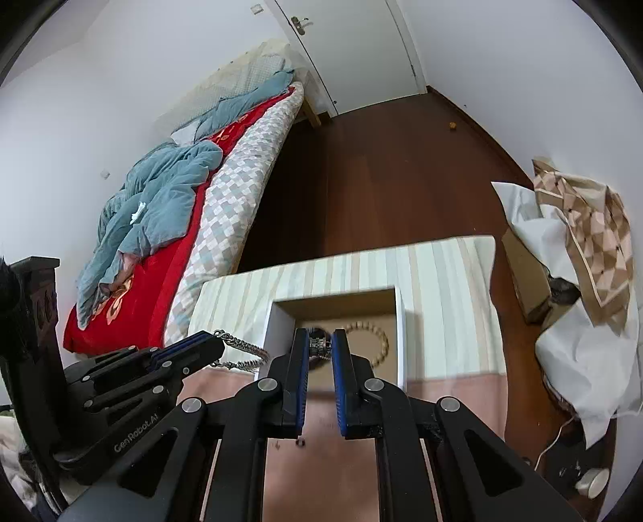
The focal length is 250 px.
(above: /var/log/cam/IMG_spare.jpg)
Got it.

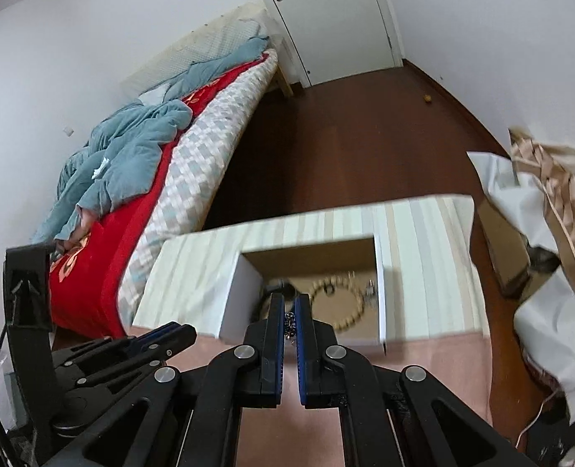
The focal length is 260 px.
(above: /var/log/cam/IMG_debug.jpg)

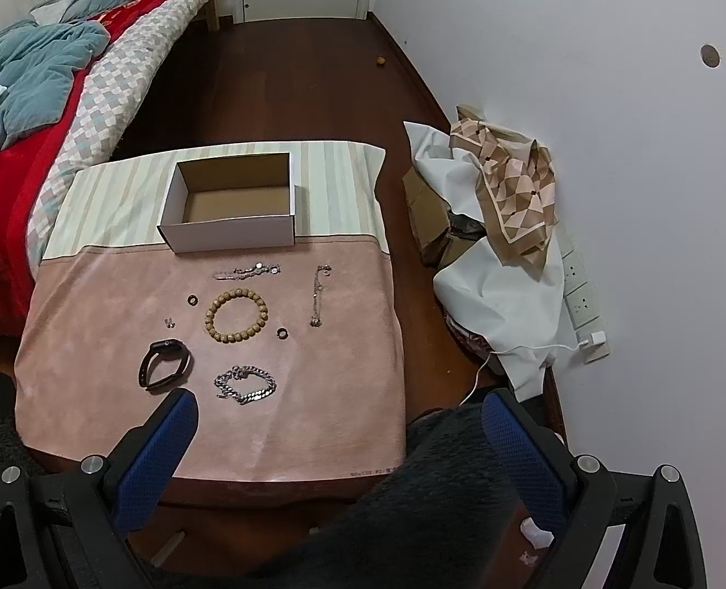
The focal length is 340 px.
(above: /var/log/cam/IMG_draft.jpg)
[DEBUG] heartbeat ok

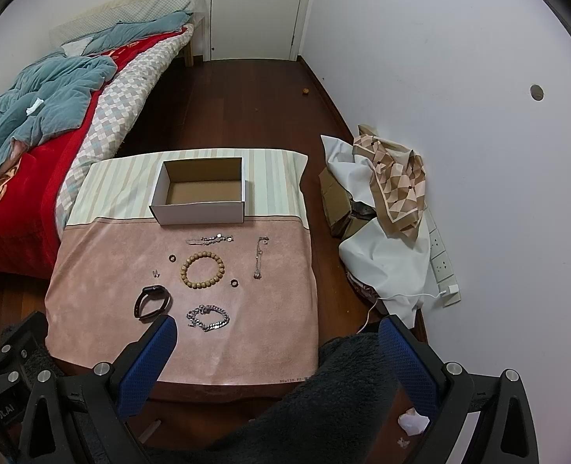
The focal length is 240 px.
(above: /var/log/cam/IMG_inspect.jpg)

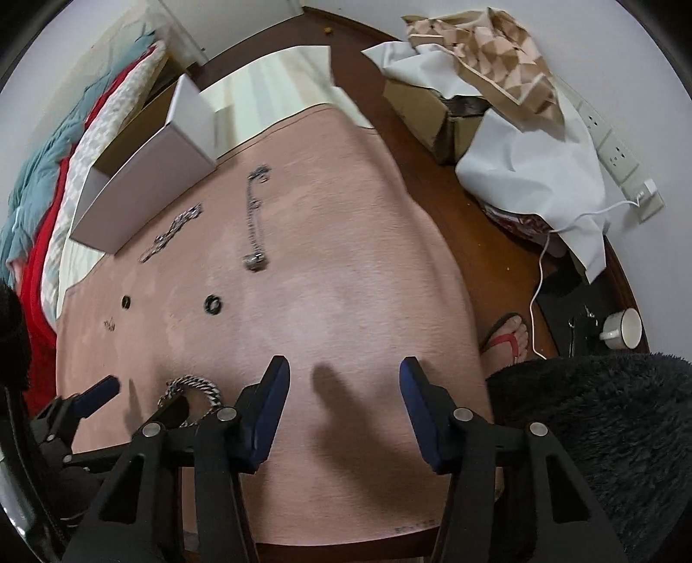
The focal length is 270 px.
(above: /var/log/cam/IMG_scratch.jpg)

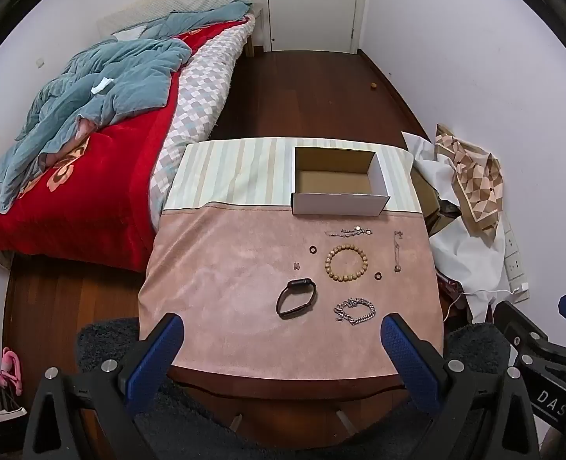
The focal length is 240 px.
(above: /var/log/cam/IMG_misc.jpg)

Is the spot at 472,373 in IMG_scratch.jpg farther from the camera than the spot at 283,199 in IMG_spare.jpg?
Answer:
no
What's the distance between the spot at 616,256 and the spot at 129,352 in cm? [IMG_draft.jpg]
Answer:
90.9
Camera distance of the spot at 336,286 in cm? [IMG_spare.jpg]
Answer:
40.2
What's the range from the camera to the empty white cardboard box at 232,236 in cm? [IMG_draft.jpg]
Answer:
42.0
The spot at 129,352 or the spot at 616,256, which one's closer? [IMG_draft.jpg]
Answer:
spot at 129,352
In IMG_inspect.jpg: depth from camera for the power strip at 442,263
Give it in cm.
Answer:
71.5
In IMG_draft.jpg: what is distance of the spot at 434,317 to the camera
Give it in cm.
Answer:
94.2
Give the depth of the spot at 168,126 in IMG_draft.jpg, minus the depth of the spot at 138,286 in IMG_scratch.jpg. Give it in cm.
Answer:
92.5
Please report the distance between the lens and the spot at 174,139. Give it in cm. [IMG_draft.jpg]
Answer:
109.5
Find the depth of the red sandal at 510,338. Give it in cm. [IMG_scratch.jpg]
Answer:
47.4
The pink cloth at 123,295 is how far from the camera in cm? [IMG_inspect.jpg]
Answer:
36.7
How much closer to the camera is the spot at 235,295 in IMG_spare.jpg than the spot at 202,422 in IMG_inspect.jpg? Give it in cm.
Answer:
10.6
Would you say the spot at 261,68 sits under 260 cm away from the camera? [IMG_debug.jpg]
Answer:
yes
